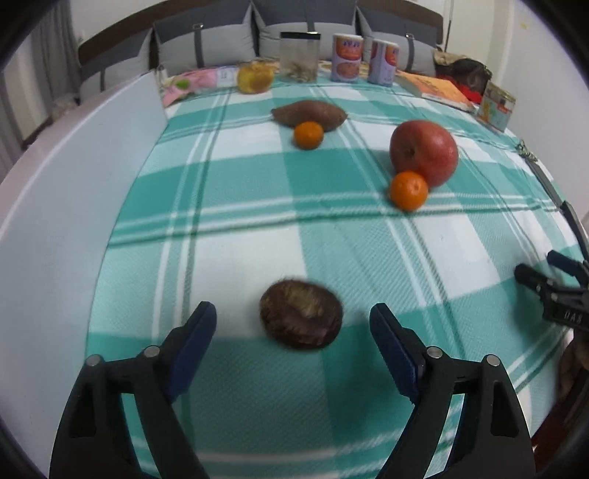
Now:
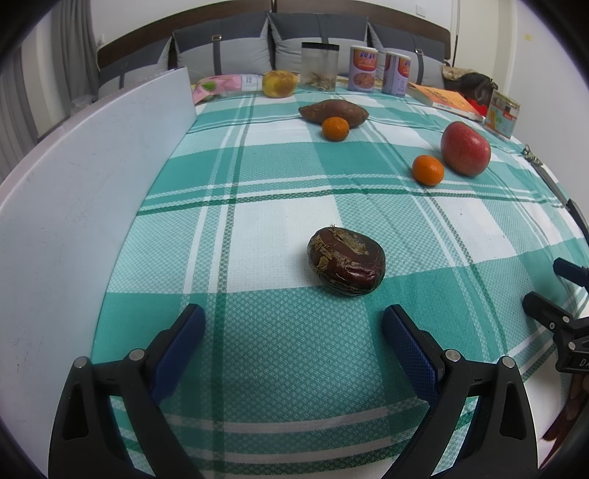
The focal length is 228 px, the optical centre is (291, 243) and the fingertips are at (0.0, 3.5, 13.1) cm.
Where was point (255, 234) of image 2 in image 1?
[215, 277]
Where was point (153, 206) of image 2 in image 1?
[120, 238]
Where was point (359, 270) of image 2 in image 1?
[309, 334]
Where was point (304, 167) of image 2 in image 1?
[270, 187]
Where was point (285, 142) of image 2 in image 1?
[254, 154]
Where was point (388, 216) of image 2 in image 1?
[356, 249]
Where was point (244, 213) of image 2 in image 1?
[205, 250]
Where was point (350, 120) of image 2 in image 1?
[325, 124]
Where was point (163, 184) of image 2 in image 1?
[130, 210]
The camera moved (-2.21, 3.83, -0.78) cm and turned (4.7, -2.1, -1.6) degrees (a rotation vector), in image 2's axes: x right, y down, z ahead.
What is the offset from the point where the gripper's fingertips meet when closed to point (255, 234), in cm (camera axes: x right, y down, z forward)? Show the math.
Same point in image 1: (215, 277)
Lens distortion: small
Without the rotation = (215, 277) rotated by (-4.7, 2.1, 1.6) degrees = (222, 294)
Shift in y = 294 - 234 = 60 px
Pixels from centre = 294 - 243 = 51 px
Depth = (focal length * move down - pixels from centre * move ahead) / shift = (228 * 3.83 - 51 * (-0.78)) / 60 = (873.24 - (-39.78)) / 60 = 913.02 / 60 = 15.2 cm
Right of the camera = (x - centre x) * depth / focal length = (255 - 291) * 15.2 / 228 = -2.4 cm
Down from the camera = (y - centre y) * depth / focal length = (234 - 243) * 15.2 / 228 = -0.6 cm
From the fingertips = (right, down, depth) - fingertips = (-2.4, -0.6, 15.2) - (0.0, 3.5, 13.1) = (-2.4, -4.1, 2.1) cm
Between the fingers? no
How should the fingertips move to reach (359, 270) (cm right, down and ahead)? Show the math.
Same point in image 1: (309, 334)
Lens distortion: small
Without the rotation = (309, 334) rotated by (-4.7, 2.1, 1.6) degrees = (315, 357)
Shift in y = 357 - 270 = 87 px
Pixels from centre = 357 - 243 = 114 px
Depth = (focal length * move down - pixels from centre * move ahead) / shift = (228 * 3.83 - 114 * (-0.78)) / 87 = (873.24 - (-88.92)) / 87 = 962.16 / 87 = 11.1 cm
Right of the camera = (x - centre x) * depth / focal length = (359 - 291) * 11.1 / 228 = 3.3 cm
Down from the camera = (y - centre y) * depth / focal length = (270 - 243) * 11.1 / 228 = 1.3 cm
From the fingertips = (right, down, depth) - fingertips = (3.3, 1.3, 11.1) - (0.0, 3.5, 13.1) = (3.3, -2.2, -2.0) cm
Between the fingers? no
